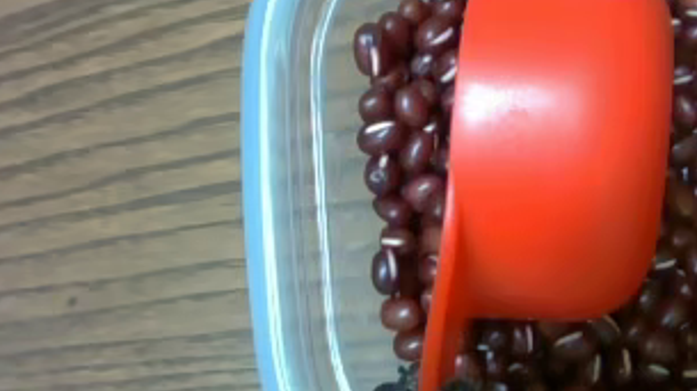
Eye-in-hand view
What is the true 3D distance from the point at (42, 302) to the point at (570, 357)?

I get 148 mm.

If I drew a straight line from the point at (113, 220) to the point at (236, 179), how long would it be?

Estimated: 37 mm.

Give me the depth of the point at (113, 220).

207 mm, roughly.

Let me know the depth of the point at (236, 179).

196 mm or so.

dist the point at (695, 81) to the point at (7, 158)?

approx 184 mm

